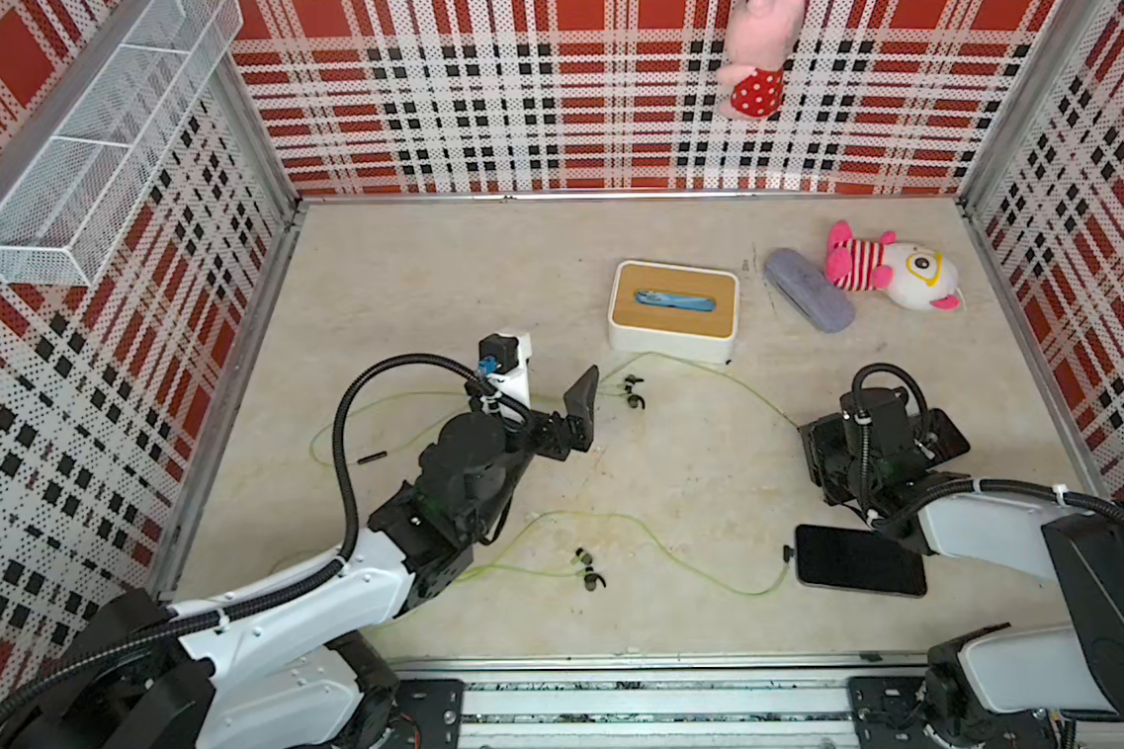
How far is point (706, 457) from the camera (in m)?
0.937
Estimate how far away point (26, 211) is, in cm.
67.0
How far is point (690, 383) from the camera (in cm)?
101.1
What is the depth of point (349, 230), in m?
1.212
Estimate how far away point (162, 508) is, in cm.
93.2
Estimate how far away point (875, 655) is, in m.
0.805
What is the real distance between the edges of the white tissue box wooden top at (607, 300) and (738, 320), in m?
0.187
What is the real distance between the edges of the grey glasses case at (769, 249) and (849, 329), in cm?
17.4
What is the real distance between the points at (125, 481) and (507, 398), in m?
0.529
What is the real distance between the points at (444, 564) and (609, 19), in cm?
74.9
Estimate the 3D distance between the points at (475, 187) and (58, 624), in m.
0.809
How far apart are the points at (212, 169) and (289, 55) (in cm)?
20.2
